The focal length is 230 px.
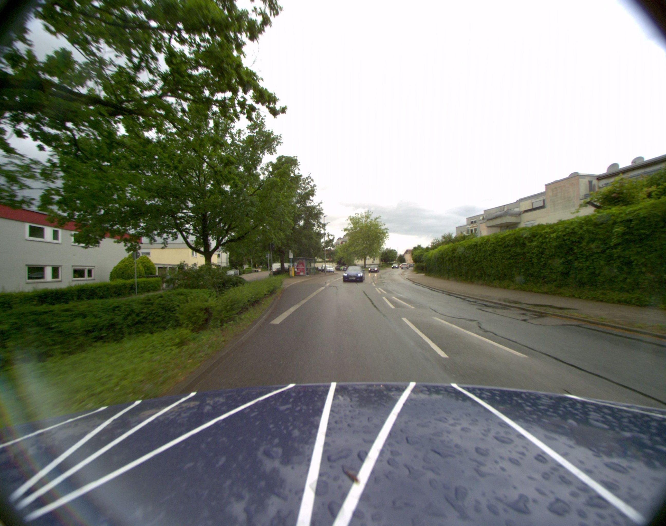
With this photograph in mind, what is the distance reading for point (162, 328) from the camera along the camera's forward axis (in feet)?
14.9

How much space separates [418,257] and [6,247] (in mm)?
44368

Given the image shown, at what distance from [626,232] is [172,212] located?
16.0m

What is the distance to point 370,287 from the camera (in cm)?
1655

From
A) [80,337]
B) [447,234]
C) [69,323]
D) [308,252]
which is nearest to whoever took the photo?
[80,337]

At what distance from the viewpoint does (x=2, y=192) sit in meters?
3.00

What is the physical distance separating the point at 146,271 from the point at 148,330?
899 inches

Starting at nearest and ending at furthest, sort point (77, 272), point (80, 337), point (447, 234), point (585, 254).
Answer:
point (80, 337) < point (585, 254) < point (77, 272) < point (447, 234)

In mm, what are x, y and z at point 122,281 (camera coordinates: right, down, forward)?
(-17557, 1276, 19413)

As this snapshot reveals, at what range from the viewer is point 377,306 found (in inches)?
364

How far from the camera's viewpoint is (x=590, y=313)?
7212mm

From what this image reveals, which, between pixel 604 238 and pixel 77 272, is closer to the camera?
pixel 604 238

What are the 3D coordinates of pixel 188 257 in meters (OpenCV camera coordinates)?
(-24.14, -1.35, 38.72)

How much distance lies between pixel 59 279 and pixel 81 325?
63.5ft

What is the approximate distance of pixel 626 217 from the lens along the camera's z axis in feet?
24.1

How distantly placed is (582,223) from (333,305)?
9914 mm

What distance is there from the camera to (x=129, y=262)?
2015cm

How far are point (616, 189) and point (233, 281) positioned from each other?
18.6m

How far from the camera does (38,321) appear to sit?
4.08 m

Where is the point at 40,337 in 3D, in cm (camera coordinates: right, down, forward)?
(-477, 116, 380)

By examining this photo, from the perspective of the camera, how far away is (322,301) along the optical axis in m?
10.5

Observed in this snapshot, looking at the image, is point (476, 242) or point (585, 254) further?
point (476, 242)

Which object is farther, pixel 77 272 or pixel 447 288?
pixel 77 272
